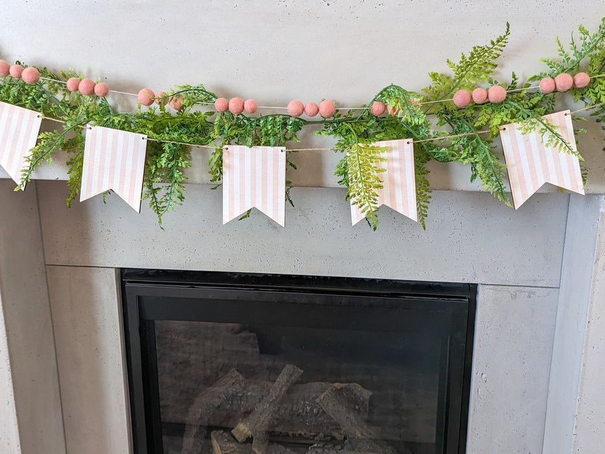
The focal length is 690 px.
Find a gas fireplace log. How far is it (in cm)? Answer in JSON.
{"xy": [267, 409], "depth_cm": 164.6}
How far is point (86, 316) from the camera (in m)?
1.624
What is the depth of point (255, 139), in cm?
128.8
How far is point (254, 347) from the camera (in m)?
1.597
